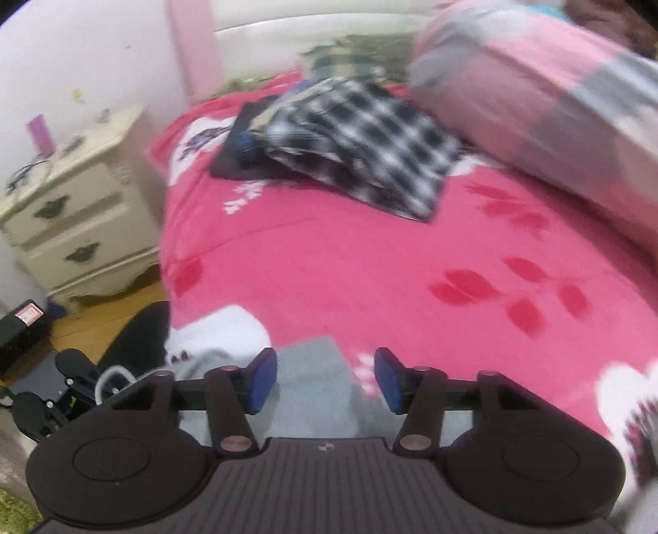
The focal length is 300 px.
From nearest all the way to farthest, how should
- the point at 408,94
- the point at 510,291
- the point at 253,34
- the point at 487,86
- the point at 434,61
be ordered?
the point at 510,291 → the point at 487,86 → the point at 434,61 → the point at 408,94 → the point at 253,34

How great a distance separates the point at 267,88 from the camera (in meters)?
0.70

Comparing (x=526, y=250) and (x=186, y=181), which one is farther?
(x=186, y=181)

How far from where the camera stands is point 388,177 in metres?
0.36

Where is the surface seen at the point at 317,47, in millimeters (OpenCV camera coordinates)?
(-27, -711, 727)

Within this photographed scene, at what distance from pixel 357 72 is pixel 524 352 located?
0.79 metres

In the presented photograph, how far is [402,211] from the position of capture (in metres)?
0.38

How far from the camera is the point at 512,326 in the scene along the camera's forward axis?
27.4 centimetres

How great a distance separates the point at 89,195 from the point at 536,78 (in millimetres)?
1003

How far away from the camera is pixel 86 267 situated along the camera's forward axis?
2.569ft

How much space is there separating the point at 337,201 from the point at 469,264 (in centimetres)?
18.9

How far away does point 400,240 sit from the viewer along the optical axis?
1.163ft

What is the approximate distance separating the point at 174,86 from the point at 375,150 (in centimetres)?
89.4

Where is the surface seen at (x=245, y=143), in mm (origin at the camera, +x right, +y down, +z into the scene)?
(-117, -201, 404)

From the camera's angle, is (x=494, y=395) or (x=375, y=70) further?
(x=375, y=70)

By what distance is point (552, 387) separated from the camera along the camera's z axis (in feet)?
0.74

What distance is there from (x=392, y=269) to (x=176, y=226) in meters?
0.31

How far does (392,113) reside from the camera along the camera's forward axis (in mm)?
429

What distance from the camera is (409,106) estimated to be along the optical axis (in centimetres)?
45.1

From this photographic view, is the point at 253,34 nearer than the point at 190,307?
No

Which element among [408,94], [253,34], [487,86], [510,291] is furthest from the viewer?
[253,34]

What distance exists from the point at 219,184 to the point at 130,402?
0.44 meters

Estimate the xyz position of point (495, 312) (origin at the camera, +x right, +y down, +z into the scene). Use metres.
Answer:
(0.176, 0.032, 0.285)
